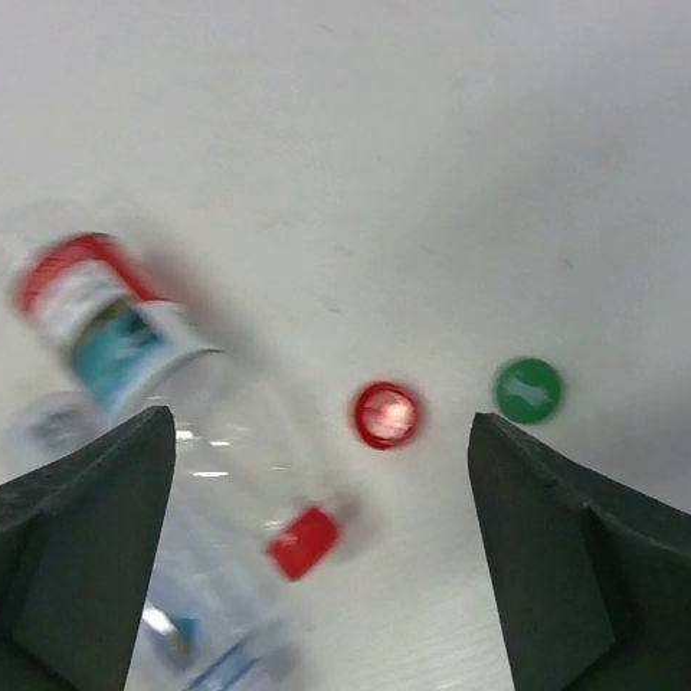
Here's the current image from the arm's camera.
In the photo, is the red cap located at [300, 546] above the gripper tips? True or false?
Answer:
False.
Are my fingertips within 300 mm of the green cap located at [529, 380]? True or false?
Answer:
true
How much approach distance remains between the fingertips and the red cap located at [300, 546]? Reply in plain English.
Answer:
Looking down the gripper's axis, the fingertips are behind the red cap located at [300, 546] by 23 mm.
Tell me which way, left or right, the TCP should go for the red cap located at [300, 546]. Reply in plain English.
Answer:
Relative to my fingers, the red cap located at [300, 546] is on my left.
